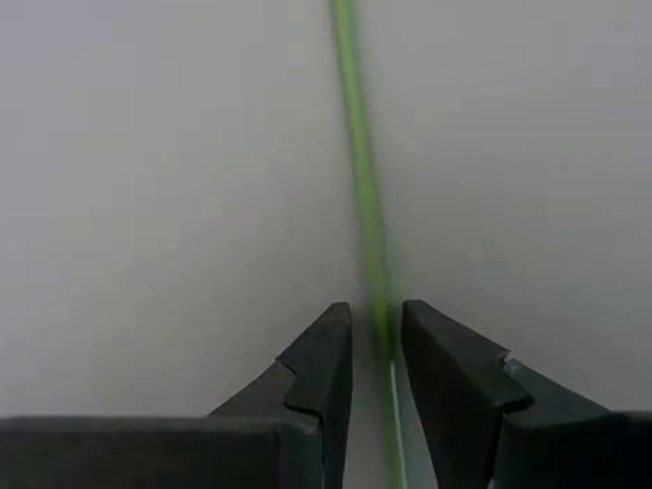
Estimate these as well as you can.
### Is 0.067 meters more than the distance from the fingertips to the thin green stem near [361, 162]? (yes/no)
yes

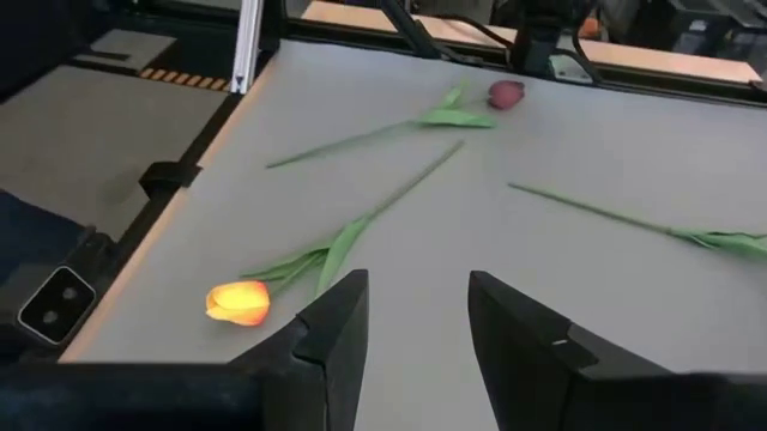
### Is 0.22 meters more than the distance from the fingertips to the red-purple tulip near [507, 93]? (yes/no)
no

